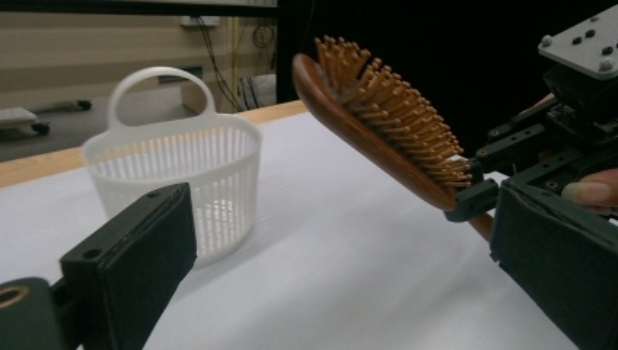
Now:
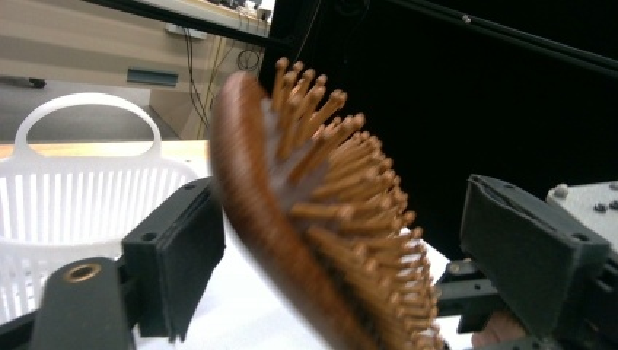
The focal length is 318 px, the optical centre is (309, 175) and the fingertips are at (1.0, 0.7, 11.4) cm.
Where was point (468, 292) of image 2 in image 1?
[508, 143]
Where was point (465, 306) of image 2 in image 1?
[509, 156]
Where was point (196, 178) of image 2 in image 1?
[250, 127]
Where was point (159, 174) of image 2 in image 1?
[218, 131]
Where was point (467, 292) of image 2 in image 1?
[507, 144]
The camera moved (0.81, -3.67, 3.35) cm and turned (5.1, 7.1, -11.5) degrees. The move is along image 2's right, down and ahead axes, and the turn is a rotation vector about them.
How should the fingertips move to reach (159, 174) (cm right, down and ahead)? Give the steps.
In image 1: (218, 131)
Lens distortion: small
Without the rotation = (218, 131) rotated by (-5.1, -7.1, 11.5) degrees = (183, 136)
Disparity in y = 136 - 174 = -38 px
Pixels from centre = 136 - 175 = -39 px
Depth = (focal length × move down - pixels from centre × move ahead) / disparity = (318 × (-3.67) - (-39) × 3.35) / (-38) = (-1167.06 - (-130.65)) / (-38) = -1036.41 / (-38) = 27.3 cm
Right of the camera = (x - centre x) × depth / focal length = (159 - 309) × 27.3 / 318 = -12.9 cm
Down from the camera = (y - centre y) × depth / focal length = (174 - 175) × 27.3 / 318 = -0.1 cm
Offset = (right, down, depth) - fingertips = (-12.9, -0.1, 27.3) - (1.0, 0.7, 11.4) = (-13.9, -0.8, 15.9) cm
Would closing now pinch that exact spot? no
